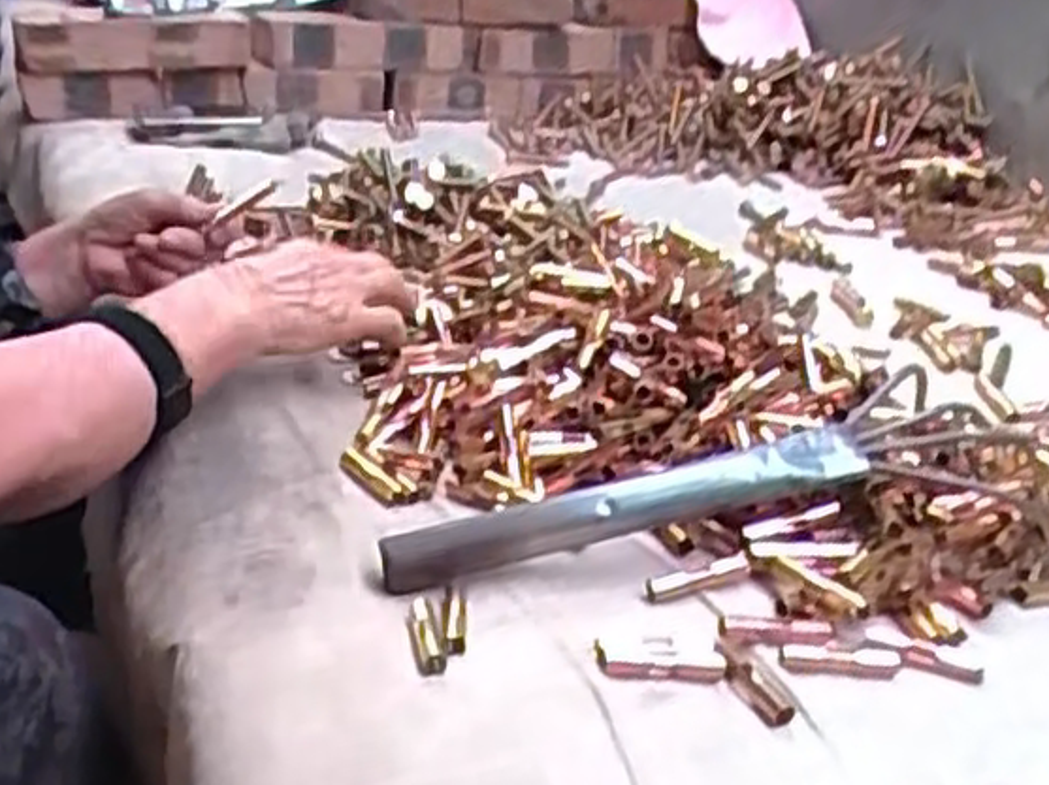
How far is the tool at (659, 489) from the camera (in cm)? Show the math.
Opposite edges: (379, 561), (967, 405)
True size across the view ≈ 28.3 cm
Size in pixels = √((967 − 379)² + (561 − 405)²) = 608 px
Focal length ≈ 1270 px
Distance from the camera = focal length × true size ÷ size in pixels = 1270 × 28.3 ÷ 608 = 59.1 cm
